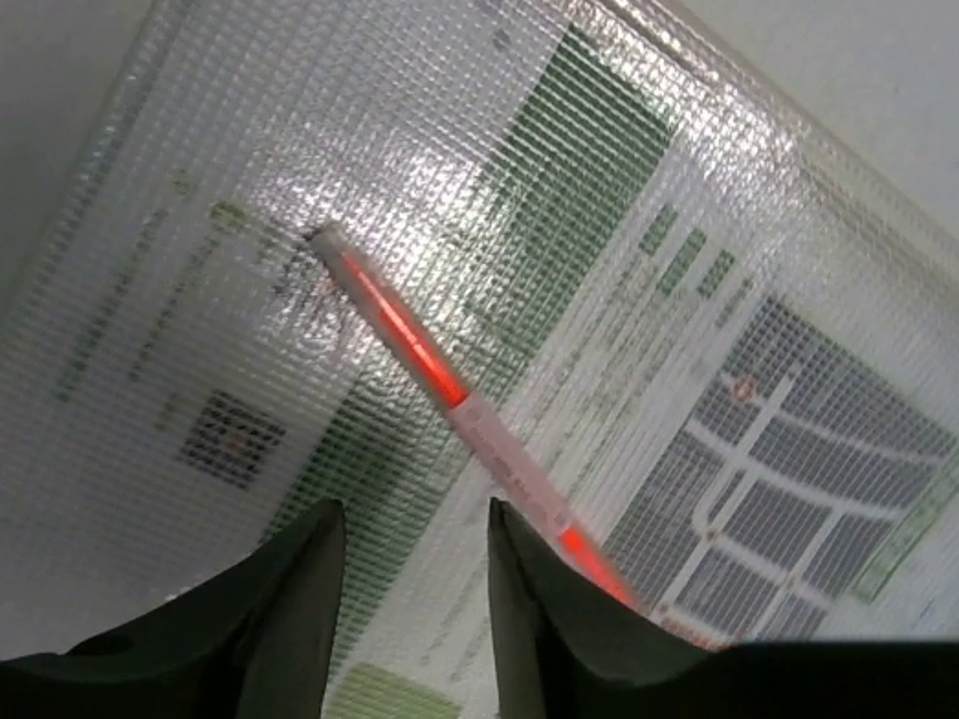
Operator: To push the red pen at (462,398) toward the pouch at (189,314), which side of the red pen at (462,398) does my hand go on, right or left, from the camera's view?
Robot: Right
Operator: Suppose the picture is mirrored top-to-bottom. Is the red pen at (462,398) then to the left or right of the pouch at (189,314)?
Robot: Right
